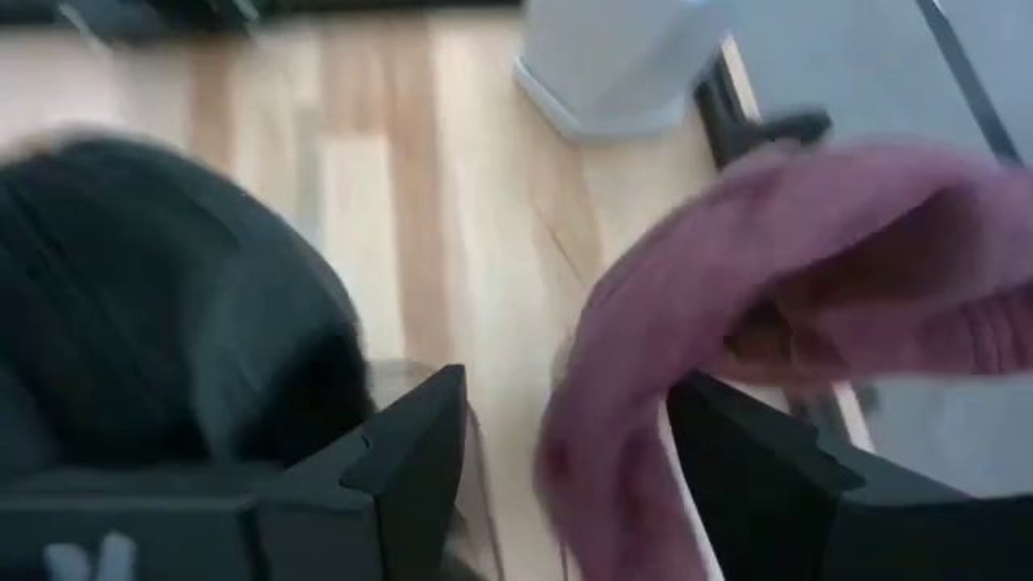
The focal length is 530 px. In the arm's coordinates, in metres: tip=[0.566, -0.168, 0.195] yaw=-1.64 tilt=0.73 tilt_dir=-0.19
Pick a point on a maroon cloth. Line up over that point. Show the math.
Maroon cloth: at (715, 296)
Where the gripper would land: (569, 382)
Gap right in the image ≈ 0.025 m
Gap up in the image ≈ 0.013 m
Image right, in the arm's axes = (cos(yaw), sin(yaw)) = (cos(-1.64), sin(-1.64)) = (-0.069, -0.998)
Image up, in the arm's axes = (-sin(yaw), cos(yaw)) = (0.998, -0.069)
Move = gap right × image right + gap up × image up = 0.025 × (-0.069, -0.998) + 0.013 × (0.998, -0.069) = (0.011, -0.026) m
Goal = tip + move = (0.566, -0.168) + (0.011, -0.026) = (0.577, -0.194) m
Length of the move = √(0.011² + (-0.026)²) = 0.028 m
Already lined up (within 0.02 m)? 0.028 ≥ 0.02, so no
